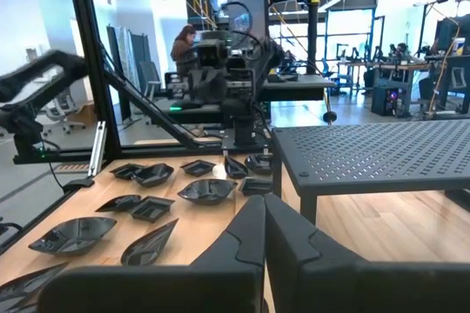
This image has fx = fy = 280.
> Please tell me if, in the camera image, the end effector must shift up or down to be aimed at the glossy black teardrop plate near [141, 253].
Down
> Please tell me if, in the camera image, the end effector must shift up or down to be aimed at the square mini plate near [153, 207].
Down
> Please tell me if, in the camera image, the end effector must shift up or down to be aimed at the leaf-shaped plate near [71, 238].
Down
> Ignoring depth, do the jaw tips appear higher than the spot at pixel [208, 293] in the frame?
Yes
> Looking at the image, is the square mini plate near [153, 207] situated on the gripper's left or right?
Left
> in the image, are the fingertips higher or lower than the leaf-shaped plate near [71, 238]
Higher
